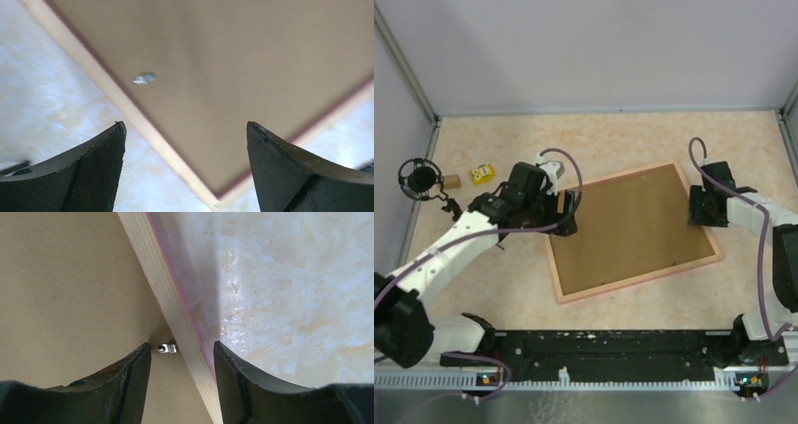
Q: In terms of depth, which comes first from the camera: the frame rail at (110,89) or the spot at (327,208)?
A: the spot at (327,208)
Q: Where along the depth axis is the spot at (56,174), counting from the camera?
A: roughly 71 millimetres
Q: How far into the scene is the spot at (36,29), counting from the camera?
A: roughly 210 millimetres
Q: What's the camera's distance to the spot at (50,101)?
A: roughly 233 millimetres
Q: I need the actual distance from the spot at (140,146) to the frame rail at (110,89), not the on-screen one.
A: roughly 73 millimetres
Q: Checking: how far is the spot at (290,196) from my camera right now?
A: roughly 88 millimetres
Q: What's the distance to the spot at (140,146) from the camera position?
A: roughly 270 millimetres
